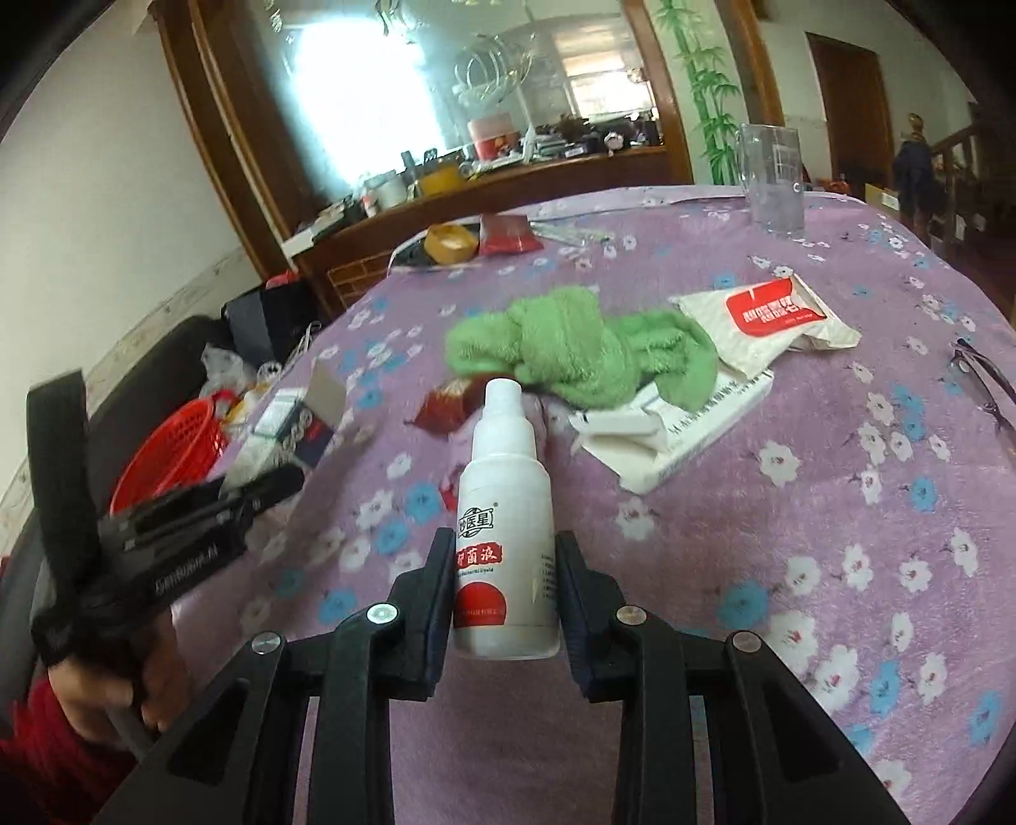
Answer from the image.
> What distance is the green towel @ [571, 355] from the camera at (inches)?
7.6 in.
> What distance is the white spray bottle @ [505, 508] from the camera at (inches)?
4.3 in.
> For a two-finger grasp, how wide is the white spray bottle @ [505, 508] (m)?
0.029 m.
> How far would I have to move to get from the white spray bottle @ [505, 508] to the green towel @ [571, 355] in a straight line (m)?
0.109 m.
